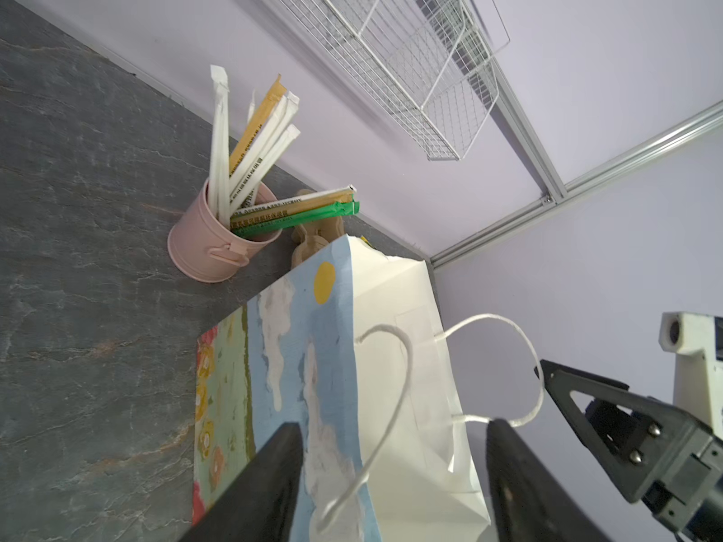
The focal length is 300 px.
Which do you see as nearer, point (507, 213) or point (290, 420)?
point (290, 420)

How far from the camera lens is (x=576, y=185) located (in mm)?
709

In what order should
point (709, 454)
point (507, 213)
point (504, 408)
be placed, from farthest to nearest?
point (507, 213)
point (504, 408)
point (709, 454)

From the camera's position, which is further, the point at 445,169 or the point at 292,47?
the point at 445,169

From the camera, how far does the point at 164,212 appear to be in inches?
16.65

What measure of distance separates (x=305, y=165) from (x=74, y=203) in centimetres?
38.7

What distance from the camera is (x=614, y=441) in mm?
213

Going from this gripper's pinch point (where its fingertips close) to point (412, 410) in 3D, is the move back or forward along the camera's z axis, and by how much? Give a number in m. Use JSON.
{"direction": "forward", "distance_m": 0.165}

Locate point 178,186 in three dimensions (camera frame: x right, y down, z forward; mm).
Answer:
(-253, -112, 451)

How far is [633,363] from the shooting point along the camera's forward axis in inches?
22.59

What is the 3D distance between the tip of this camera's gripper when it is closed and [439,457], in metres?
0.18

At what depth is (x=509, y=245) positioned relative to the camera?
2.715 ft

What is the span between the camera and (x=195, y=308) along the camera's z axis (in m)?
0.41

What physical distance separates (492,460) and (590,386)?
0.18 meters

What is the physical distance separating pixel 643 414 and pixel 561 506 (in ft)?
0.71

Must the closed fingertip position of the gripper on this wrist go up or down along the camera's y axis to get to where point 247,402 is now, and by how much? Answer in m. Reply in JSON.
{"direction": "down", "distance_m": 0.057}

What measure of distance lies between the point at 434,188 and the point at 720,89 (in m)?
0.58

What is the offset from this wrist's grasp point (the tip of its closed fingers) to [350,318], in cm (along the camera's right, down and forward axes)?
(-1.4, -2.1, 10.7)

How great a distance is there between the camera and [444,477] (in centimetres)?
23.8

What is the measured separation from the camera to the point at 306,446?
207 mm

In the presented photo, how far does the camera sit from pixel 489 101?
52.8cm

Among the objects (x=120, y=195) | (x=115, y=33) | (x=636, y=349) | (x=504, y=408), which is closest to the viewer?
(x=120, y=195)

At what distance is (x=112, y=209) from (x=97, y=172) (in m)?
0.05

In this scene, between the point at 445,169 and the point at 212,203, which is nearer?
the point at 212,203

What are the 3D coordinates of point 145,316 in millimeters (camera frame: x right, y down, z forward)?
(-238, 47, 365)

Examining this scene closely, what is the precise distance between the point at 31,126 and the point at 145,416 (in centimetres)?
31.6

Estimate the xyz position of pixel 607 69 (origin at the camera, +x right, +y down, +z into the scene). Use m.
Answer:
(0.437, -0.334, 0.496)
